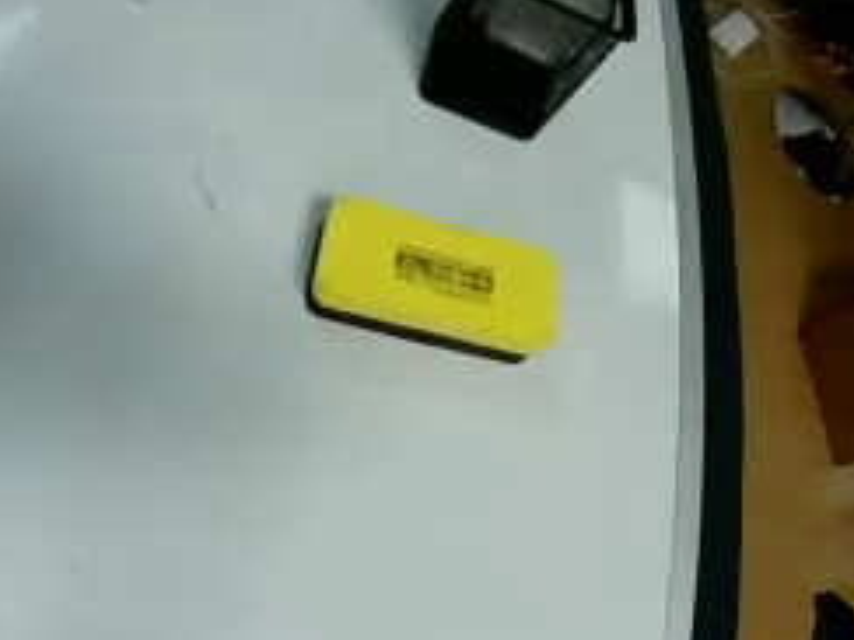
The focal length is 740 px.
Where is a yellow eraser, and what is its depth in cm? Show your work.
Pixel: (404, 274)
Opposite edges: (319, 251), (554, 310)
Span in pixels = sqrt((554 - 319)**2 + (310 - 251)**2) = 242 px
Actual span ~ 10.9 cm
Depth = focal length * actual span / span in pixels = 740 * 10.9 / 242 = 33.3 cm
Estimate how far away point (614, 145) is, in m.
0.43
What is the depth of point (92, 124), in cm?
32.2
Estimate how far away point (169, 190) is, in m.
0.32
